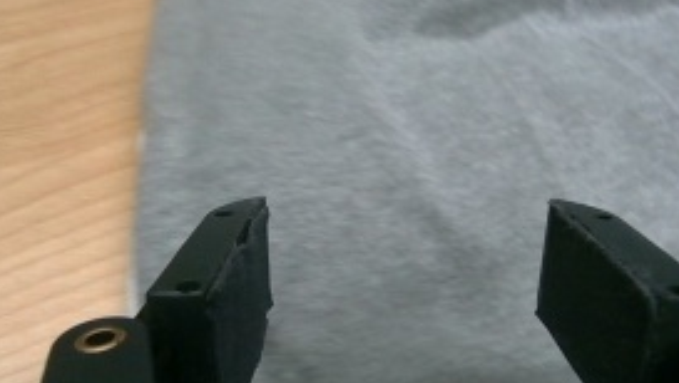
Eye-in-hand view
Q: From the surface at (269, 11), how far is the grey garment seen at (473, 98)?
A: 0.091 m
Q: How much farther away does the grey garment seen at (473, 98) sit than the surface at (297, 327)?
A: 0.056 m
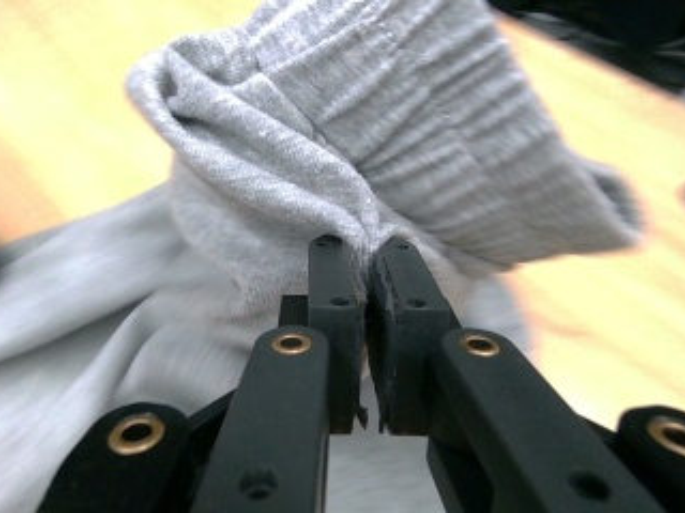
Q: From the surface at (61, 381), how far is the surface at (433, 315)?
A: 0.186 m
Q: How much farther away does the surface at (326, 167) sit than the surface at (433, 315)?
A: 0.038 m
